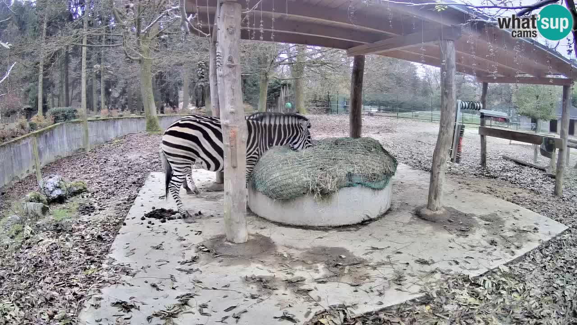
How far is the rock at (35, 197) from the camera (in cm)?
607.8
